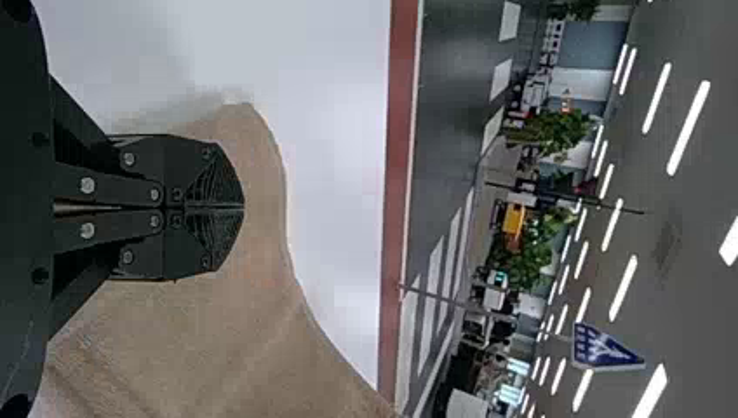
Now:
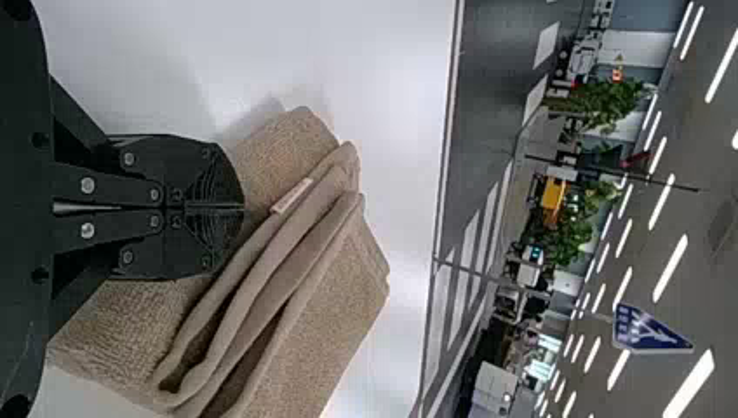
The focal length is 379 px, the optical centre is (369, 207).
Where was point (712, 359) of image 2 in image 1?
[665, 373]
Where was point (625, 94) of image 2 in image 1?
[574, 125]
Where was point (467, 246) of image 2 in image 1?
[433, 272]
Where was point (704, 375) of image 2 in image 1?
[659, 389]
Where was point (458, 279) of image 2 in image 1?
[425, 305]
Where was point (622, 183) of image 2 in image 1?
[577, 208]
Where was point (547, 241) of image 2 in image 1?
[510, 265]
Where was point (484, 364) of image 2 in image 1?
[455, 392]
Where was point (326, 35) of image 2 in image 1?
[258, 75]
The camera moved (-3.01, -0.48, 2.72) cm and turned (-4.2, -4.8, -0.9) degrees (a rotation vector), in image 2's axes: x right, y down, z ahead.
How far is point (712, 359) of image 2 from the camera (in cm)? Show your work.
Same point in image 1: (665, 373)
Lens distortion: small
With the camera's turn undone = (665, 373) rotated by (4.2, 4.8, 0.9) degrees = (707, 356)
Disparity in x = 707 − 712 = -5 px, too small to triangulate
Depth ≈ 385.4 cm
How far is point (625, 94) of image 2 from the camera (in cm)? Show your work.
Same point in image 1: (574, 125)
Lens distortion: small
With the camera's turn undone = (574, 125) rotated by (4.2, 4.8, 0.9) degrees = (623, 94)
Disparity in x = 623 − 625 = -2 px, too small to triangulate
Depth ≈ 804.2 cm
